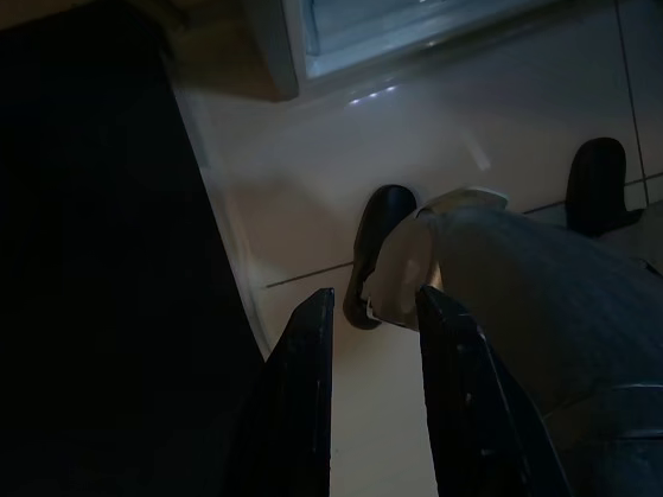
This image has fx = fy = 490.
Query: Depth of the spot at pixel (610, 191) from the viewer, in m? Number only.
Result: 0.639
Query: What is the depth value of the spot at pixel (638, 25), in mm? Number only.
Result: 624
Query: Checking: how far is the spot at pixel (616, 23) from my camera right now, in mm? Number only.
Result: 625
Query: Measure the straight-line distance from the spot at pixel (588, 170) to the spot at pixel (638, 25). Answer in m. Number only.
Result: 0.198
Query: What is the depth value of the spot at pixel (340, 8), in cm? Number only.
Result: 46.0
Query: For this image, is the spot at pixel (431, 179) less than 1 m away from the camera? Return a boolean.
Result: True
